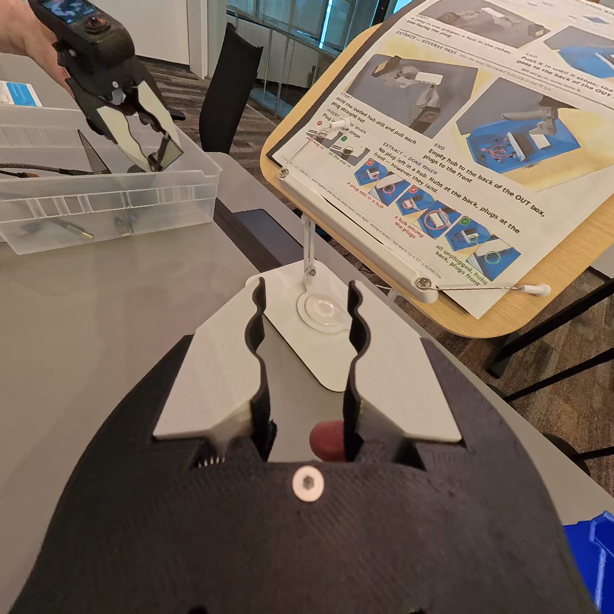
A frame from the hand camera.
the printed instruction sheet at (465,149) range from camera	24.1 cm.
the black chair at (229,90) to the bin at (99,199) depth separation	68.0 cm.
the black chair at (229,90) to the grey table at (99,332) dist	114.3 cm.
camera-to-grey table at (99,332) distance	29.6 cm.
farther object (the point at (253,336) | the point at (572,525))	The point at (572,525).
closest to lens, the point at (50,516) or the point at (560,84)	The point at (50,516).
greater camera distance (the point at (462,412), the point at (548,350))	The point at (548,350).
